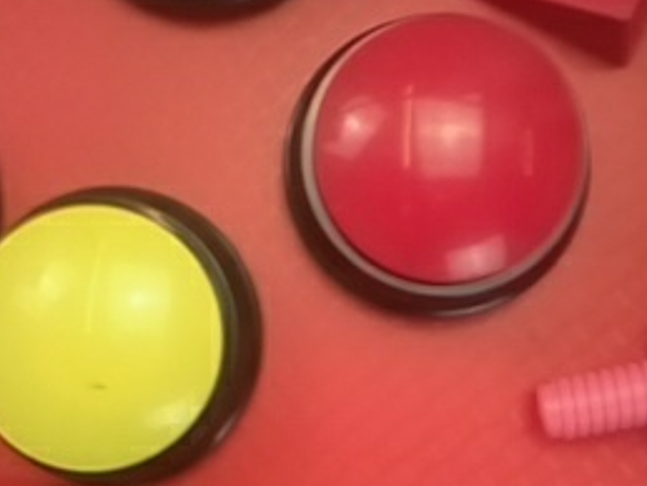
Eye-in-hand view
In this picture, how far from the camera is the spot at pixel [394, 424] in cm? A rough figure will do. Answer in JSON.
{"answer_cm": 24}
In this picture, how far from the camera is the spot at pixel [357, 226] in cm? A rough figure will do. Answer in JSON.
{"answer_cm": 22}
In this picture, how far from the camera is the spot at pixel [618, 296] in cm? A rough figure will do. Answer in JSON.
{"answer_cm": 25}
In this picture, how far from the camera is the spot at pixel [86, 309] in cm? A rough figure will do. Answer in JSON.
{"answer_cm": 22}
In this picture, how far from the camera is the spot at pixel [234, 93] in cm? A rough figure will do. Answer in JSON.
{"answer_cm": 26}
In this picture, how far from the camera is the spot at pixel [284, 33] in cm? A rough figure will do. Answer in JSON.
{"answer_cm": 26}
